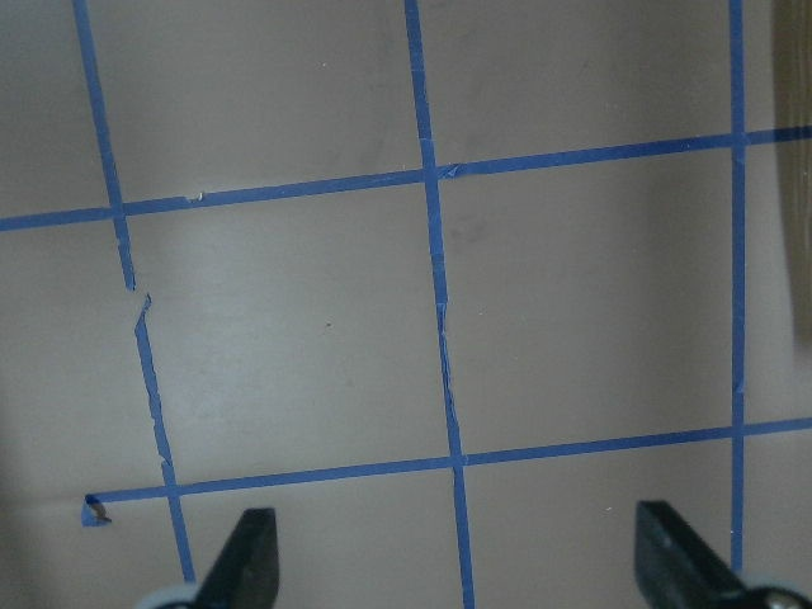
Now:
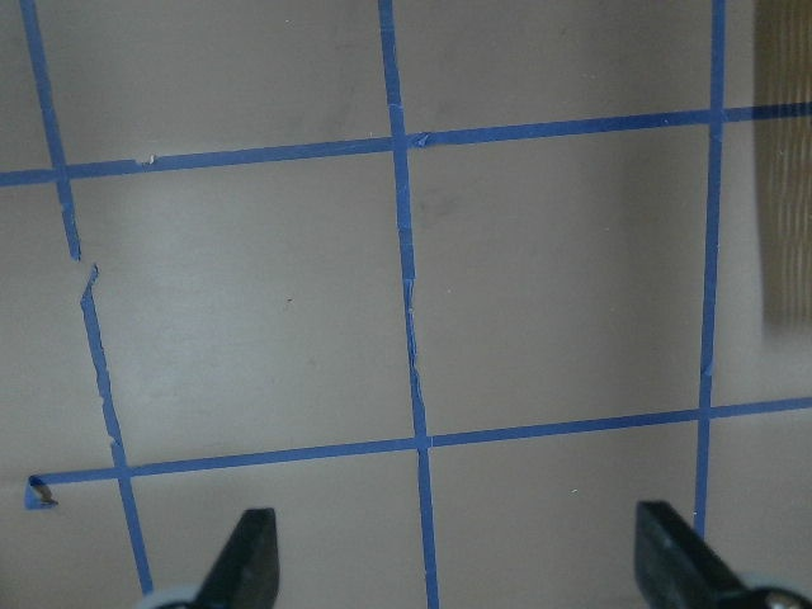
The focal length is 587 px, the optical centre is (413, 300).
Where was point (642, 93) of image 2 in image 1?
[664, 120]
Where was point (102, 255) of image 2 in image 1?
[154, 286]
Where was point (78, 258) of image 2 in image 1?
[132, 288]
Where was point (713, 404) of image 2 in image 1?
[746, 421]
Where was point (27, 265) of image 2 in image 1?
[86, 296]
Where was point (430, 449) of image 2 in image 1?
[465, 468]
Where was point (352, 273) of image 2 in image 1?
[387, 298]
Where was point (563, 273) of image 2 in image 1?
[592, 294]
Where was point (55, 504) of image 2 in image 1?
[109, 521]
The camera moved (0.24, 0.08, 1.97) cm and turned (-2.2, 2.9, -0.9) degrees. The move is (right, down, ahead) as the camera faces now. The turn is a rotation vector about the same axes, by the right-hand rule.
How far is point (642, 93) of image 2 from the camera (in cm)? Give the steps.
In image 1: (664, 120)
Lens distortion: small
Without the rotation = (664, 120) rotated by (2.2, -2.9, 0.9) degrees = (635, 103)
Shift in y = 103 - 93 = 10 px
Pixels from centre = 103 - 300 = -197 px
Depth = (focal length * move down - pixels from centre * move ahead) / shift = (587 * 0.08 - (-197) * 1.97) / 10 = (46.96 - (-388.09)) / 10 = 435.05 / 10 = 43.5 cm
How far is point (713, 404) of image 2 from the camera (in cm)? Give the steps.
In image 1: (746, 421)
Lens distortion: small
Without the rotation = (746, 421) rotated by (2.2, -2.9, 0.9) degrees = (704, 400)
Shift in x = 704 - 713 = -9 px, too small to triangulate
Depth ≈ 49.3 cm
